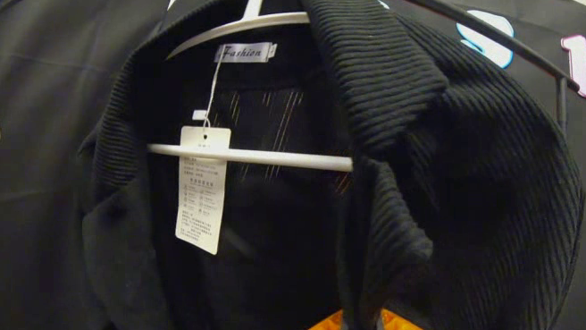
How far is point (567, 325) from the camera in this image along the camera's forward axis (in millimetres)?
544

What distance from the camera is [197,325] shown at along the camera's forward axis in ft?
0.64

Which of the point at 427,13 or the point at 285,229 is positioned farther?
the point at 427,13

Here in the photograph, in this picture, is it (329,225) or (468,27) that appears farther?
(468,27)

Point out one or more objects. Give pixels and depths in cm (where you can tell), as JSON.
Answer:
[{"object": "white hanger", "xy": [246, 157]}, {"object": "small woven neck label", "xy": [245, 52], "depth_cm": 19.2}, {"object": "black garment", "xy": [460, 172]}]

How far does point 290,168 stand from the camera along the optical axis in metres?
0.18

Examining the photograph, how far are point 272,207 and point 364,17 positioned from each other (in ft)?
0.44

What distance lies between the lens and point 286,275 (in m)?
0.17

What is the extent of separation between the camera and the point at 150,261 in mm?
192

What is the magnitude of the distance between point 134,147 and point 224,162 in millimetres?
78

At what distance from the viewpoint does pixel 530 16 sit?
61.5 centimetres

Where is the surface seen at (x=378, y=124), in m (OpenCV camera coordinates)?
(0.029, -0.016, 0.093)

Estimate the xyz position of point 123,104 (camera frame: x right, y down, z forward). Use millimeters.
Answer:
(-128, -51, 180)

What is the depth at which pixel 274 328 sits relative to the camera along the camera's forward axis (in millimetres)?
175

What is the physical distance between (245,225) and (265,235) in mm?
16

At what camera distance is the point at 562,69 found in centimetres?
58.8

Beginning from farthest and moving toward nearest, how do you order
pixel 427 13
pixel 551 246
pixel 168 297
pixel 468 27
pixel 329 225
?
pixel 427 13, pixel 468 27, pixel 168 297, pixel 329 225, pixel 551 246

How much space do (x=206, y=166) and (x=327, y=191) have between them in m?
0.09
